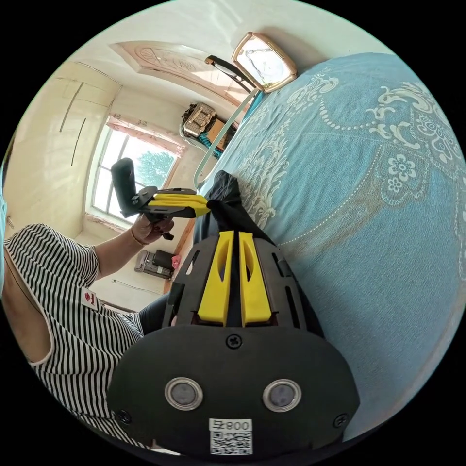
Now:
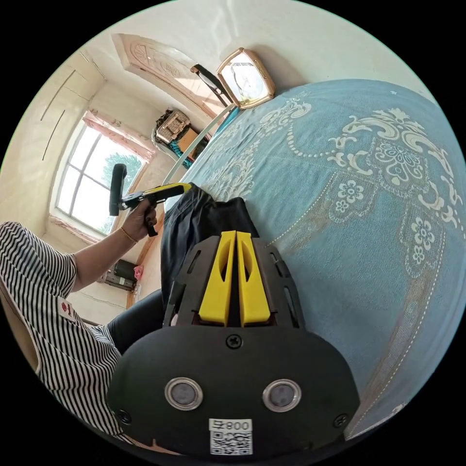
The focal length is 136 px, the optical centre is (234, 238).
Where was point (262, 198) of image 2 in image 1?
[300, 178]
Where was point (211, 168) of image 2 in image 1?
[242, 154]
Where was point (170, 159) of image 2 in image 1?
[201, 151]
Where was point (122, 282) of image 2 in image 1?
[159, 271]
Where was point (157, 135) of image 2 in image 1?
[184, 129]
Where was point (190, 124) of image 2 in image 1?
[216, 115]
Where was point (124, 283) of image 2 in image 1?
[161, 272]
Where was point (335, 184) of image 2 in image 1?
[384, 159]
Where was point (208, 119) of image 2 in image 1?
[234, 107]
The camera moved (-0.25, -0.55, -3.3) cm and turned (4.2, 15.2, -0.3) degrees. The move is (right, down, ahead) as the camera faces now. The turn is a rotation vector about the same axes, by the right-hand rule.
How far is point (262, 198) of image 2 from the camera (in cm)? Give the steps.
Match in image 1: (300, 178)
Lens distortion: too large to triangulate
Depth by eye ≈ 28.7 cm
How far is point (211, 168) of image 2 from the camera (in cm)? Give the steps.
Match in image 1: (242, 154)
Lens distortion: too large to triangulate
Depth by eye ≈ 61.1 cm
